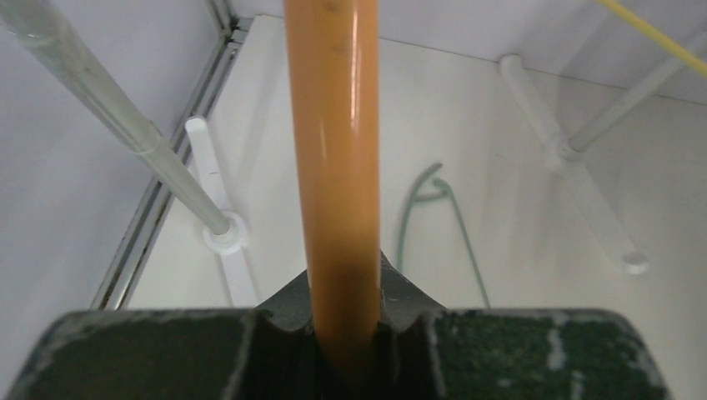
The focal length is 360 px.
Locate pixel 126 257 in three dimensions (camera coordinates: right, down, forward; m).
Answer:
(-0.330, 0.080, 0.512)

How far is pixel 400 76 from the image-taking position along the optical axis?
59.2 centimetres

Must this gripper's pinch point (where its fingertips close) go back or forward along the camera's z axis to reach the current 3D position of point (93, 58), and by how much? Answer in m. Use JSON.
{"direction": "forward", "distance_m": 0.036}

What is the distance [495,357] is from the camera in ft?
0.104

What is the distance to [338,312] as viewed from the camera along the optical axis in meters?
0.070

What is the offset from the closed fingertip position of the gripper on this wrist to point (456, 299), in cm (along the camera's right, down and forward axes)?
(13.5, 11.2, 32.3)

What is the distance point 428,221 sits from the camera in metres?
0.508

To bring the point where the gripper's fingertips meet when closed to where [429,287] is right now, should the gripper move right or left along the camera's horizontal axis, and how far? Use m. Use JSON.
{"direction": "right", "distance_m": 0.101}

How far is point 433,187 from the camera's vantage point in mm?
525

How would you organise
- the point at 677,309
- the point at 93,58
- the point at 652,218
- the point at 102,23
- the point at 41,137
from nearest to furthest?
the point at 93,58
the point at 41,137
the point at 102,23
the point at 677,309
the point at 652,218

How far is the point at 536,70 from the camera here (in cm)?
60.2

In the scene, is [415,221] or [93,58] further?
[415,221]

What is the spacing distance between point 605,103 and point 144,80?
2.338ft

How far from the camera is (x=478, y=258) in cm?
49.1

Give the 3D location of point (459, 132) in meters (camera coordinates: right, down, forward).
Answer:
(0.163, -0.108, 0.558)

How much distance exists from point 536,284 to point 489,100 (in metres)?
0.294

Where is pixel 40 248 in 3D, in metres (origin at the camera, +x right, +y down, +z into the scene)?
(-0.357, 0.054, 0.403)

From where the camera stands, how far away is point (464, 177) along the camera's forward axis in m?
0.533

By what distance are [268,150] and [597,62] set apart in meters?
0.534

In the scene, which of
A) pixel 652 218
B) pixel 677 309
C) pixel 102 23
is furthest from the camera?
pixel 652 218

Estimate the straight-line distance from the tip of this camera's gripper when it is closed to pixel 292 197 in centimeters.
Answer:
38.0

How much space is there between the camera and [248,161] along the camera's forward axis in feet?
1.759

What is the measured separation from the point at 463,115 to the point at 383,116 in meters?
0.128

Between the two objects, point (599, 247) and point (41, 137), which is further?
point (599, 247)

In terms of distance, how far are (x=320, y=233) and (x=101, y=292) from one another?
573 millimetres

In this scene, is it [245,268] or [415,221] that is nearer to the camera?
[245,268]

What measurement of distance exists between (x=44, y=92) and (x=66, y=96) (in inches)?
0.97
